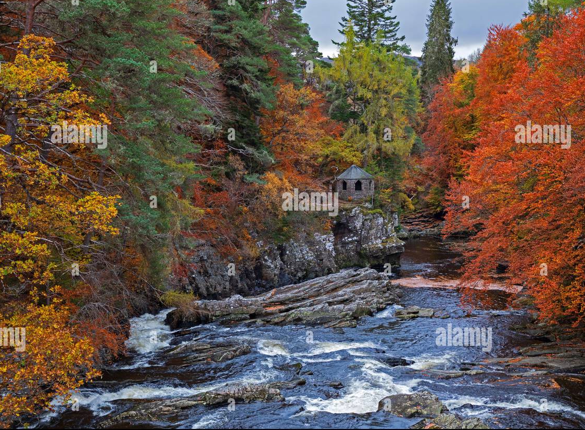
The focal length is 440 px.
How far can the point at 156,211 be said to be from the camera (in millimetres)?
16302

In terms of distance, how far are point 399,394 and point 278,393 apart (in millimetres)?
3693

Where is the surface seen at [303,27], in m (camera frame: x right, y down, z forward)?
(1.05, -17.14, 40.78)

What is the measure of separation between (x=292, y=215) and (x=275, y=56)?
1446 cm

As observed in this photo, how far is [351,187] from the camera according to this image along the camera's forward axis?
37.7m

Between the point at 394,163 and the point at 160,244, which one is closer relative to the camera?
the point at 160,244

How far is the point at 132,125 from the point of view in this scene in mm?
15400

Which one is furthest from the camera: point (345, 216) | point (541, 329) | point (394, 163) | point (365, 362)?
point (394, 163)

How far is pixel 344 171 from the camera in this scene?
38211 millimetres

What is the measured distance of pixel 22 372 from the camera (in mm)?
9975

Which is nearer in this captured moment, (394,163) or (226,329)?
(226,329)

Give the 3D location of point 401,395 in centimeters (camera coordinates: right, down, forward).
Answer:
(323, 537, 1279)

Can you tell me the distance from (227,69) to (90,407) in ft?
75.7

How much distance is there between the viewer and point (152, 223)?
15.9 meters

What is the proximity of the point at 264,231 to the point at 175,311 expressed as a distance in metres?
9.93

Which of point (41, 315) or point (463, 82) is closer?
point (41, 315)

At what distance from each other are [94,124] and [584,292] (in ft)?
54.8

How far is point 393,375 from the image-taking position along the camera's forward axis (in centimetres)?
1513

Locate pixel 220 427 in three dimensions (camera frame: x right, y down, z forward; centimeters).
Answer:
(-188, 560, 1151)

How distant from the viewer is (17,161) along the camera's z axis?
40.1 feet

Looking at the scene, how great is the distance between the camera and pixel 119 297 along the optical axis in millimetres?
18597

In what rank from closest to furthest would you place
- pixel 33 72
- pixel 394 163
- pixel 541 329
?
1. pixel 33 72
2. pixel 541 329
3. pixel 394 163

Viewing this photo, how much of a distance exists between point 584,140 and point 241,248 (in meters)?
19.3
